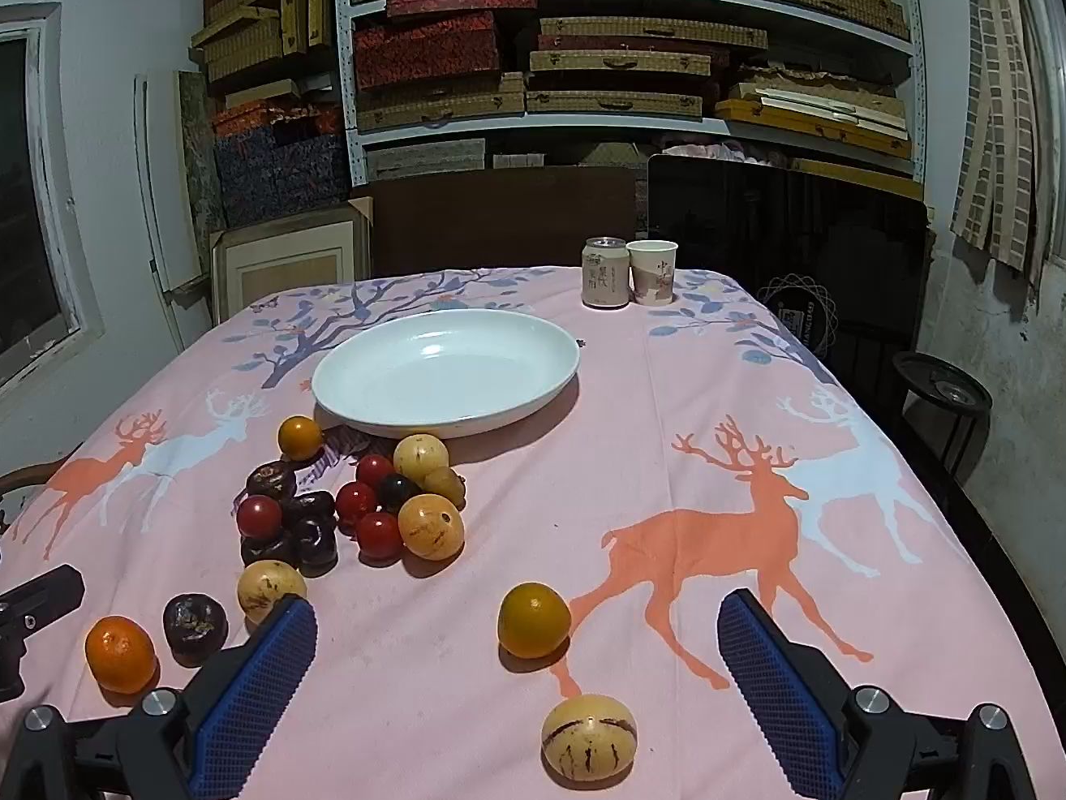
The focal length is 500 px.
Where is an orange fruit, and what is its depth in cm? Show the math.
Location: (534, 619)
Opposite edges: (497, 621), (571, 621)
Apparent size = 571 - 497 = 74 px
True size ≈ 3.6 cm
Depth = focal length · true size / apparent size = 500 · 3.6 / 74 = 24.3 cm
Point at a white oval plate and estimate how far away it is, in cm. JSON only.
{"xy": [449, 374], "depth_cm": 50.4}
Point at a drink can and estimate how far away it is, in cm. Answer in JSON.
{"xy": [604, 273], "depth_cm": 63.2}
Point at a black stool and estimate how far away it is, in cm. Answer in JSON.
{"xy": [941, 390], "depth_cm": 105.3}
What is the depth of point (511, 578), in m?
0.290
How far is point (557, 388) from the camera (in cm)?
40.9
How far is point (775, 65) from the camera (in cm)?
115.9
